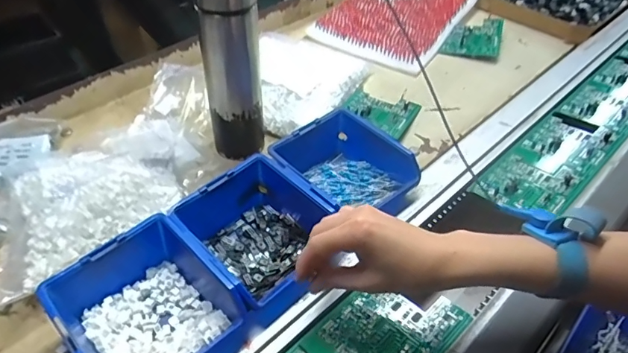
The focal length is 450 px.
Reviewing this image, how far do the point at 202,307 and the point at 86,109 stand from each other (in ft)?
1.20

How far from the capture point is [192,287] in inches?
16.60

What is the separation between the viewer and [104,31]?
192.4cm

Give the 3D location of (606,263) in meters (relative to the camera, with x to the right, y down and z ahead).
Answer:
(0.207, 0.061, 0.319)

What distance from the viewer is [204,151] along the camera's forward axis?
56.8cm

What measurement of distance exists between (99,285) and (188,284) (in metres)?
0.08

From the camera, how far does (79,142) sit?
0.58 metres

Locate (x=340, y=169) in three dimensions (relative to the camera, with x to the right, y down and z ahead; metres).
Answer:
(0.031, -0.008, 0.535)

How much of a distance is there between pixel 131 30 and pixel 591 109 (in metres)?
1.98

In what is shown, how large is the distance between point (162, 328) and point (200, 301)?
0.04m

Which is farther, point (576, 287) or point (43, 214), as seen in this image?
point (43, 214)

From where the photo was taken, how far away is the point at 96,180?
0.48 m

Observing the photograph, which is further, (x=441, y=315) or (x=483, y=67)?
(x=483, y=67)

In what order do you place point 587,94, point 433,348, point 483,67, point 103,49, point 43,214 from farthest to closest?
1. point 103,49
2. point 483,67
3. point 587,94
4. point 43,214
5. point 433,348

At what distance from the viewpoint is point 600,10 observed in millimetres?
802

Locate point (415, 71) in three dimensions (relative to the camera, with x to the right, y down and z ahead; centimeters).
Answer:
(15.8, -16.2, 69.8)

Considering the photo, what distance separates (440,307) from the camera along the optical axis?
407 millimetres

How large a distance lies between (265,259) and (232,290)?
3.13 inches

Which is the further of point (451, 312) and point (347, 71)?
point (347, 71)

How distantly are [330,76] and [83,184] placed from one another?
346 mm

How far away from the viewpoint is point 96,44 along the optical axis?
1949 millimetres

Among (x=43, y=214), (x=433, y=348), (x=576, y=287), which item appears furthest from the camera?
(x=43, y=214)

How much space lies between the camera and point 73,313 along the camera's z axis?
389 mm
